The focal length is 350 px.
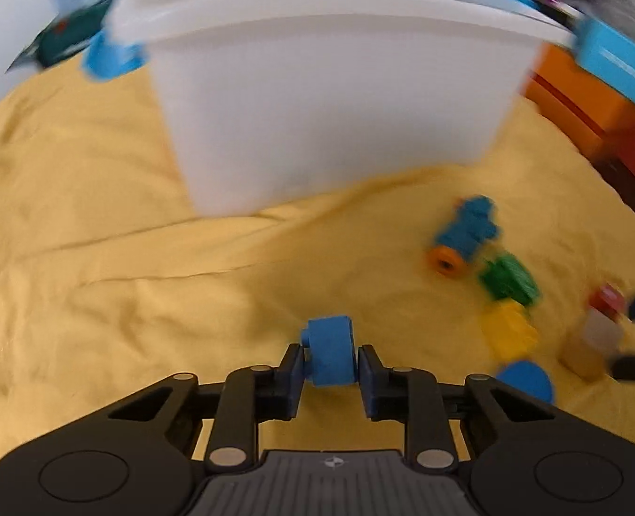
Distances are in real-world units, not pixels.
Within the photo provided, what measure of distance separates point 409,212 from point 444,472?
0.602 ft

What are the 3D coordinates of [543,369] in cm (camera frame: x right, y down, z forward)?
(13.2, 6.4, 16.7)

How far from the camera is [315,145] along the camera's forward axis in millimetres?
188

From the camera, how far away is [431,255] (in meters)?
0.200

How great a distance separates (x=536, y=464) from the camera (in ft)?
0.160

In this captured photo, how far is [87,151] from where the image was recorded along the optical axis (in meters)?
0.237

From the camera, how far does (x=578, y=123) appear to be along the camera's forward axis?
0.292 meters

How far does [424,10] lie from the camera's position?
12.0 centimetres

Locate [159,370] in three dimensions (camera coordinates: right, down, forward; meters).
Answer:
(-0.078, 0.054, 0.153)

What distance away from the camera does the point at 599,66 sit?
232mm

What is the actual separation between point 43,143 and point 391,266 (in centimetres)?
31.7

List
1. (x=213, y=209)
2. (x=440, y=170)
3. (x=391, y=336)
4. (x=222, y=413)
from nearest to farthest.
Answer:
1. (x=222, y=413)
2. (x=391, y=336)
3. (x=213, y=209)
4. (x=440, y=170)

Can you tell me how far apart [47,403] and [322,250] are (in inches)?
7.09

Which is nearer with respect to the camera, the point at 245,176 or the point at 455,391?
the point at 455,391

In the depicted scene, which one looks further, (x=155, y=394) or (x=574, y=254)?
(x=574, y=254)

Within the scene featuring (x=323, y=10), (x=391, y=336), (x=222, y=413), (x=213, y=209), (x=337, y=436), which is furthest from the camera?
(x=213, y=209)

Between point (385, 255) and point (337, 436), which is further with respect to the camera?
point (385, 255)

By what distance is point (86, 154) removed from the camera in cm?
23.5

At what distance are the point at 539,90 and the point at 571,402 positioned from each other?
13.95 inches

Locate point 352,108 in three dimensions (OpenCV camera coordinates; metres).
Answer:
(0.018, -0.080, 0.174)

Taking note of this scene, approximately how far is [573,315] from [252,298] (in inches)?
8.05

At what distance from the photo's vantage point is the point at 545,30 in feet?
0.470

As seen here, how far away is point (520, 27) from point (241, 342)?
0.746 feet
